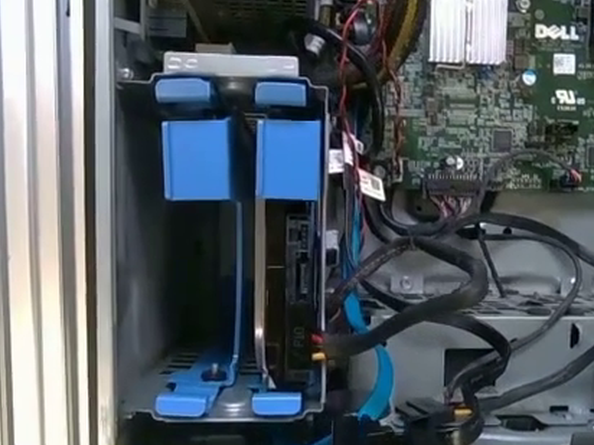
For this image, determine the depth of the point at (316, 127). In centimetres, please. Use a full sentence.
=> The distance between the lens and the point at (316, 127) is 19.4cm.
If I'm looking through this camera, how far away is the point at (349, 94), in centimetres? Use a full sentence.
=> In camera coordinates, the point at (349, 94) has a depth of 28.0cm.
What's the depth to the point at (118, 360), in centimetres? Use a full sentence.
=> The distance from the camera to the point at (118, 360) is 19.3cm.
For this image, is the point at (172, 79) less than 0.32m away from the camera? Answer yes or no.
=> yes
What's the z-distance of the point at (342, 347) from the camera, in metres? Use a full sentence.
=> The range from the camera to the point at (342, 347) is 0.186m.
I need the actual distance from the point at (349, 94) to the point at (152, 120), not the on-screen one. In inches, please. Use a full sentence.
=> The distance of the point at (349, 94) from the point at (152, 120) is about 4.1in.
